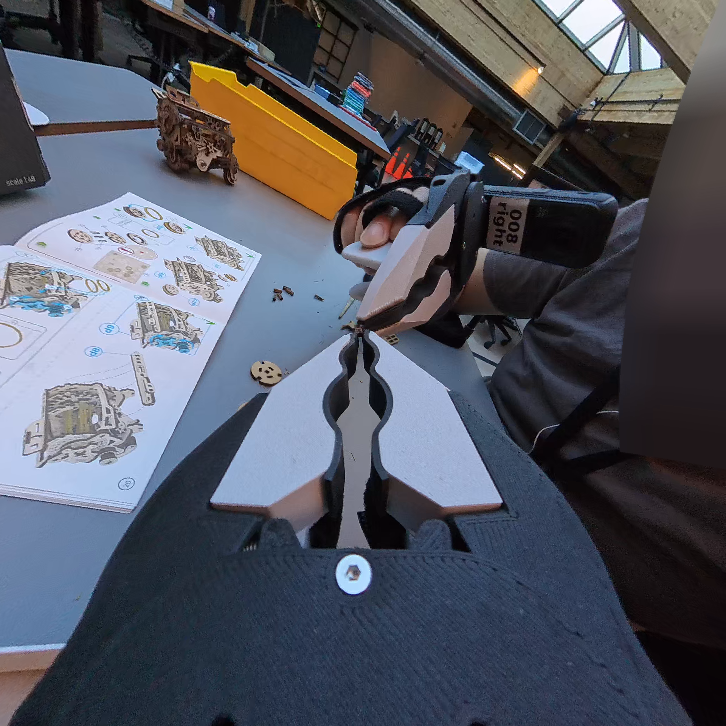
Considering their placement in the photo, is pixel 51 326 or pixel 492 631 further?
pixel 51 326

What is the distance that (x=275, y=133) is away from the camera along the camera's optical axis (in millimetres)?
497

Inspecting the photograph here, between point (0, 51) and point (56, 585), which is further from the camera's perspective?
point (0, 51)

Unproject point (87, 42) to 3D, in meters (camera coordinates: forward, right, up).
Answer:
(2.200, -1.989, 2.311)

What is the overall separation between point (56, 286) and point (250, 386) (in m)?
0.137

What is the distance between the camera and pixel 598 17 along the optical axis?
495.2 cm

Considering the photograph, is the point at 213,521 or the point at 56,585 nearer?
the point at 213,521

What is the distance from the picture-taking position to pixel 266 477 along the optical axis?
7.0 cm

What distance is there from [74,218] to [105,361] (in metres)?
0.158

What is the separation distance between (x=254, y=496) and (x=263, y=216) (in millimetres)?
479

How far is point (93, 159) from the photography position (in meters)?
0.332

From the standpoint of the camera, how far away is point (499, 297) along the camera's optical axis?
432 millimetres

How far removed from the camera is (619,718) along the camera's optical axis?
37mm

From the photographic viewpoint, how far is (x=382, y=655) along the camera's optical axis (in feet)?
0.138

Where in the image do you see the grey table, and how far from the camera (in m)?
(275, 219), 0.468 m

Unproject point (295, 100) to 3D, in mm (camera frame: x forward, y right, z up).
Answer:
(1493, -333, 1287)

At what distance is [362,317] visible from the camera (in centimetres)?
15.1

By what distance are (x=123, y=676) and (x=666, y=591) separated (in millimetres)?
379
